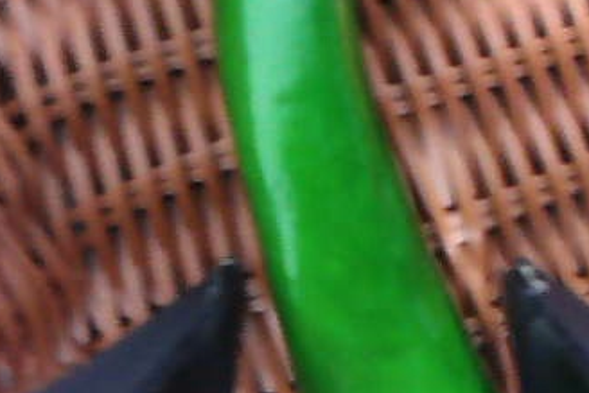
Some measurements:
Q: gripper axis vs the pepper at 329,158: inside 1cm? (yes/no)
A: No.
